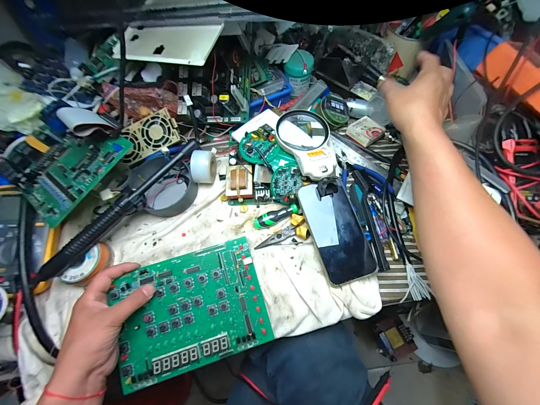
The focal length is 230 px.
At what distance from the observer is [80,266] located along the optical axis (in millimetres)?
350

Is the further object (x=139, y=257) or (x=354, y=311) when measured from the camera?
(x=139, y=257)

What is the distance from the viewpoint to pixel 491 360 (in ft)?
0.600

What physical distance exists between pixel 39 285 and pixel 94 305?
5.06 inches

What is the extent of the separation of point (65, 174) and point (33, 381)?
0.962 ft

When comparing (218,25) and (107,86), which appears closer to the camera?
(218,25)

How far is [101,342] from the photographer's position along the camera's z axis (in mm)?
274

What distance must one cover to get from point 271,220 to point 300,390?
26.6 cm

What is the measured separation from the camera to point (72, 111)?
32.9 centimetres

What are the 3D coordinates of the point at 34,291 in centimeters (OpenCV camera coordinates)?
(-34.9, 13.1, 33.9)

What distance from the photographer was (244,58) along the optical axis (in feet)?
1.419

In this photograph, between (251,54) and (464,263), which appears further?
(251,54)

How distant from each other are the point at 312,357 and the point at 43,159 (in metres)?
0.541

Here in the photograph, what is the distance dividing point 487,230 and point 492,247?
0.055 ft

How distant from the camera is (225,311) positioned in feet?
1.138

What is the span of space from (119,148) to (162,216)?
132 mm

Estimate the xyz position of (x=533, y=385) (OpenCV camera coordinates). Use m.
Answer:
(0.180, 0.125, 0.157)

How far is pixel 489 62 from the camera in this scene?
0.382m

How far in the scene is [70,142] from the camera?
0.387m

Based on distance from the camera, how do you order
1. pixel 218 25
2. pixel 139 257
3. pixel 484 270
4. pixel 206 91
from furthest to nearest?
pixel 206 91, pixel 139 257, pixel 218 25, pixel 484 270

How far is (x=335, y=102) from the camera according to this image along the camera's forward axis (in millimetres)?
464

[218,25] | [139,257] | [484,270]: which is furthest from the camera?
[139,257]

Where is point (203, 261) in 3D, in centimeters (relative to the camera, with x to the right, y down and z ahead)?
(-10.4, 9.3, 36.0)
